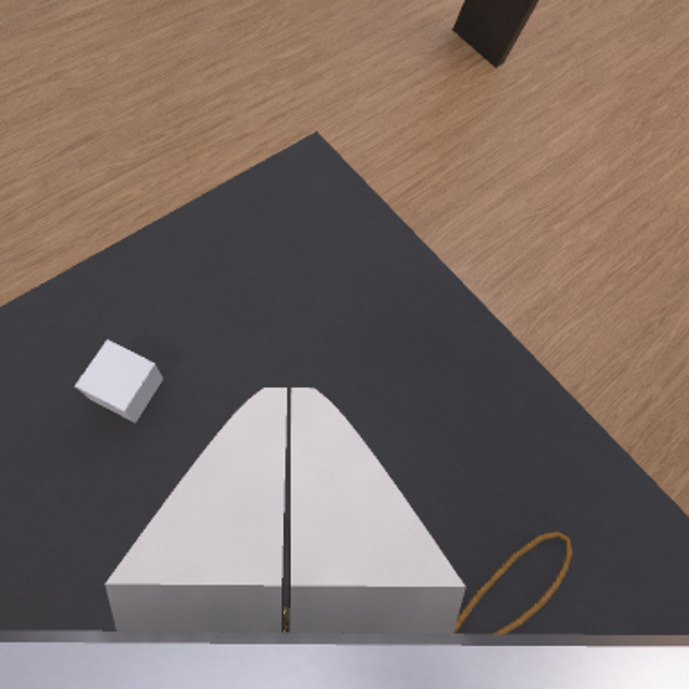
(1) Camera-to-pixel column 402, row 322 range in millimeters?
Solution: ~417 millimetres
(2) How far forward is the block at column 121, row 381, measured from the fingertips along where the gripper points in millimeters?
Solution: ~195 millimetres
(3) How far is it from the fingertips to pixel column 230, row 191 in millimeters?
Solution: ~377 millimetres
